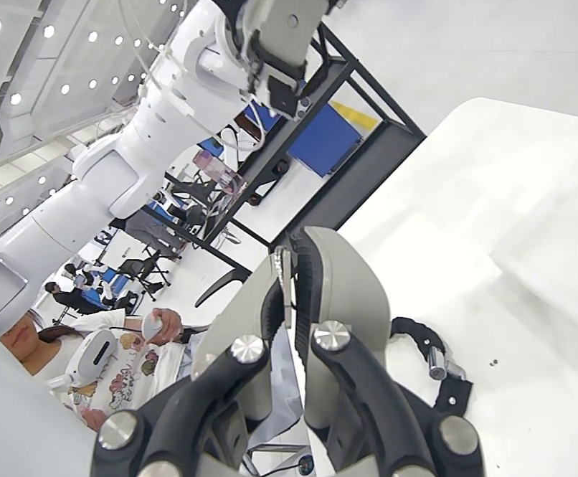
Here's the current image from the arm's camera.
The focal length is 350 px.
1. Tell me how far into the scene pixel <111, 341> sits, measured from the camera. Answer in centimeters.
80.7 centimeters
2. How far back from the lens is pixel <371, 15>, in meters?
4.311 meters
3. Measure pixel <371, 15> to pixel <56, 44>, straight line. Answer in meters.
4.213 meters
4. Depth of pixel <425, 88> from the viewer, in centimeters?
215.3 centimeters
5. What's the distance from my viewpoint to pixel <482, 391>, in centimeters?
35.8 centimeters
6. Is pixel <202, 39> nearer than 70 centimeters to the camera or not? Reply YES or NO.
YES
